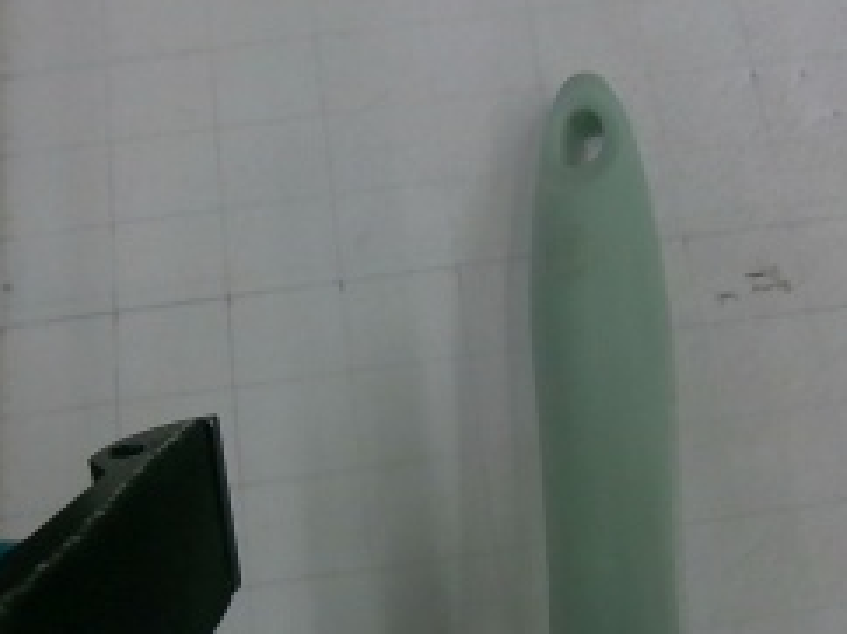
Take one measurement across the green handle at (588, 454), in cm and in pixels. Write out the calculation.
Actual size ≈ 2.3 cm
Opposite edges: (540, 457), (673, 450)
Size in pixels = √((673 - 540)² + (457 - 450)²) = 133 px
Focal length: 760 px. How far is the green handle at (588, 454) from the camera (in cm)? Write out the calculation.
Depth = focal length × actual size / size in pixels = 760 × 2.3 / 133 = 13.1 cm
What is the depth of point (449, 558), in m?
0.147
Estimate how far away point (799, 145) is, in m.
0.164
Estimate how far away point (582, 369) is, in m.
0.131
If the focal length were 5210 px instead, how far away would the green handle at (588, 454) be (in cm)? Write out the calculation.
Depth = focal length × actual size / size in pixels = 5210 × 2.3 / 133 = 90.1 cm
